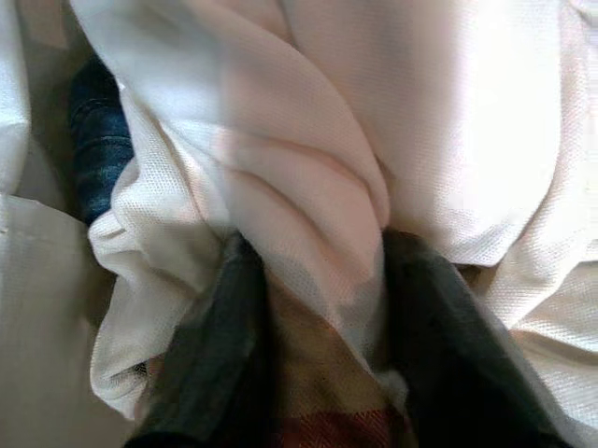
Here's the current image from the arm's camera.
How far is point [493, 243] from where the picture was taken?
8.7 cm.
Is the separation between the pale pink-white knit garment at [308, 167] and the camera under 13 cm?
Yes.
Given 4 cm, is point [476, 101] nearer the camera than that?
No.
